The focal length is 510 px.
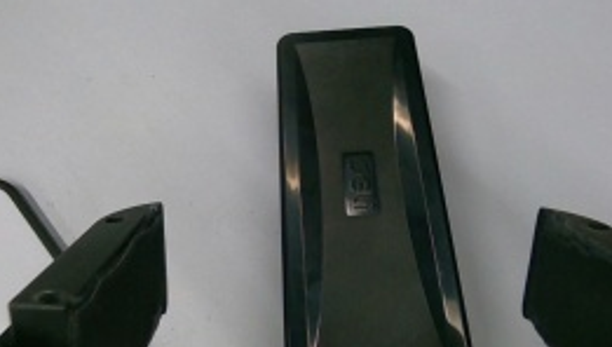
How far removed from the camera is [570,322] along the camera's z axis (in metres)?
0.085

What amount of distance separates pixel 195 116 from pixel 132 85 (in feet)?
0.107

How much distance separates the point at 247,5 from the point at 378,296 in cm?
14.7

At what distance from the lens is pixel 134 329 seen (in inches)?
3.15

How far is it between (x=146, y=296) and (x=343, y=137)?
9.2 cm

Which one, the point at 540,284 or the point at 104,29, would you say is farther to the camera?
the point at 104,29

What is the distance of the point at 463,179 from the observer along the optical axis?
18.4 centimetres

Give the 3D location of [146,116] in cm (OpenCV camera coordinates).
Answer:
(-6.4, -2.3, 20.3)

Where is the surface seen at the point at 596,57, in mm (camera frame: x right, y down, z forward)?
(115, -46, 206)

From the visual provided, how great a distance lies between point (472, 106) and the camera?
0.198 metres

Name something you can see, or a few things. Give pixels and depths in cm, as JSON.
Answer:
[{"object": "eraser", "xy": [371, 221], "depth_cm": 14.8}]

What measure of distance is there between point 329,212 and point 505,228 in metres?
0.066

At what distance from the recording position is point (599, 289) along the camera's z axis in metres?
0.079

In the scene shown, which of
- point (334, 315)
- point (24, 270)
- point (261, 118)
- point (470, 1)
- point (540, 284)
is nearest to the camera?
point (540, 284)

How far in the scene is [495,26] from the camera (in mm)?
216

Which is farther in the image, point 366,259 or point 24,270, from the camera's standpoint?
point 24,270

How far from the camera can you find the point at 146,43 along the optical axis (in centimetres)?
22.1

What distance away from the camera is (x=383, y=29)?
7.14 inches
